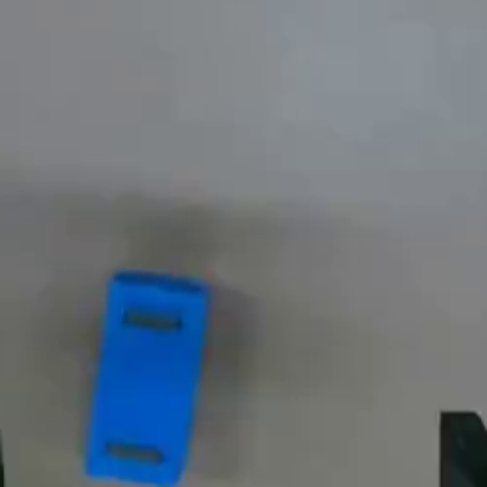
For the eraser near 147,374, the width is 5.4 centimetres.
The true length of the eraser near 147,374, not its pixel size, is 11.3 centimetres.
